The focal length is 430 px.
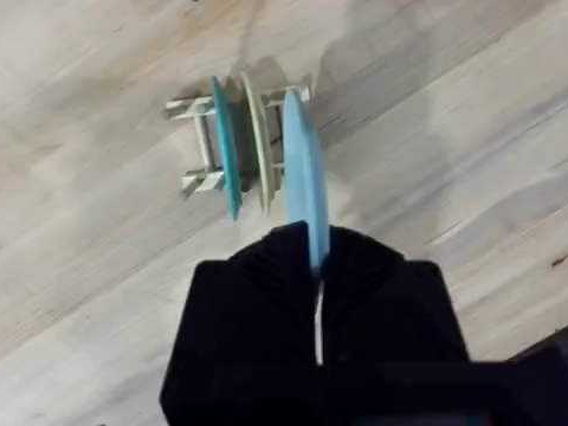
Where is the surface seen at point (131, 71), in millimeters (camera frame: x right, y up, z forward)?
(-135, 126, 393)

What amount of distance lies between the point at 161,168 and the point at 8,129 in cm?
13.8

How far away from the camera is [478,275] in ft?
1.46

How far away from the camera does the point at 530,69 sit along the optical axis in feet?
1.27

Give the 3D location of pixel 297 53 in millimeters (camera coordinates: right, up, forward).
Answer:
(12, 143, 387)

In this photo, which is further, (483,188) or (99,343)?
(99,343)

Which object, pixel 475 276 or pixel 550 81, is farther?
pixel 475 276

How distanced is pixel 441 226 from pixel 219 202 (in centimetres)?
22.4

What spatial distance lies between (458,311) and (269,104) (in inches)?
11.59

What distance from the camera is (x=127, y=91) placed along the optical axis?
15.67 inches

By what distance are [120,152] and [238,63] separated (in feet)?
0.45

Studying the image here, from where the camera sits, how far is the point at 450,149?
40.9cm

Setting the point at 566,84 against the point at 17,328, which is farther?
the point at 17,328

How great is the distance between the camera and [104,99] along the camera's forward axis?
0.40m

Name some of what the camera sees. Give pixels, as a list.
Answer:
- cream plate (258, 149)
- sky-blue plate (299, 178)
- teal plate (221, 149)

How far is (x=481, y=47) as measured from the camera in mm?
383

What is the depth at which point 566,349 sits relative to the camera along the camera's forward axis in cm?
147.7

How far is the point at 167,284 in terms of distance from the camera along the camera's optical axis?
0.45m
